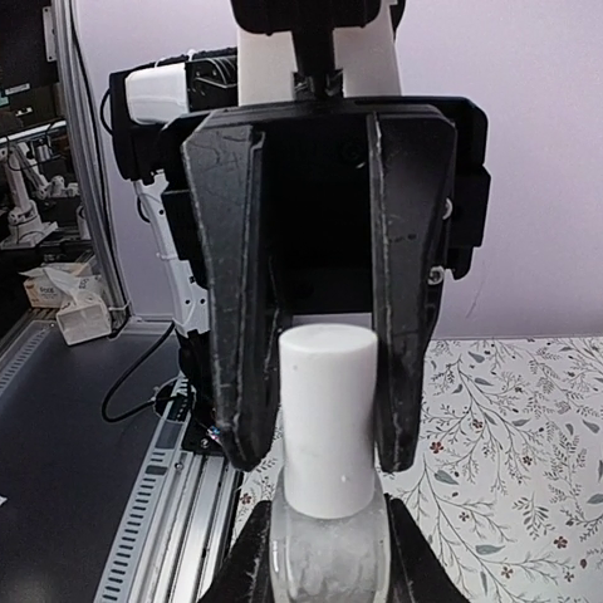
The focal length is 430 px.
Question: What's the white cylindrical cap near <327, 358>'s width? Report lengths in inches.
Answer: ~0.5 in

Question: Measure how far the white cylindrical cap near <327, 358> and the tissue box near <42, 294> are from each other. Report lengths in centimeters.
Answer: ~97.7 cm

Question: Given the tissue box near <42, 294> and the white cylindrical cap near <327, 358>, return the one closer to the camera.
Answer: the white cylindrical cap

